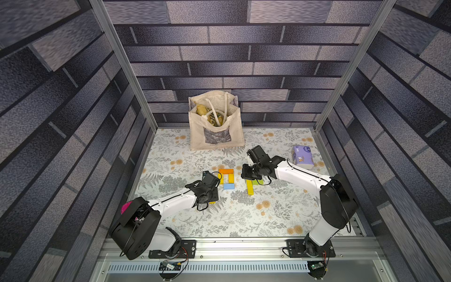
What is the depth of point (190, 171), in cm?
101.2
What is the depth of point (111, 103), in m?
0.810
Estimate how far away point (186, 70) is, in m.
0.952
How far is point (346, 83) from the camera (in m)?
0.972
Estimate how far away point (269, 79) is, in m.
0.999
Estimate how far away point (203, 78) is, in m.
0.991
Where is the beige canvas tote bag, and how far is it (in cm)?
(215, 119), 97.5 cm
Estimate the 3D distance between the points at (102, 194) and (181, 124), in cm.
66.4
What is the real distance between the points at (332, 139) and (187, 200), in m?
0.999
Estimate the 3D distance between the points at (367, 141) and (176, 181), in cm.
100.7
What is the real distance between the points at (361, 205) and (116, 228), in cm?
106.4
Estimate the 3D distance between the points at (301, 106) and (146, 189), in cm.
109.2
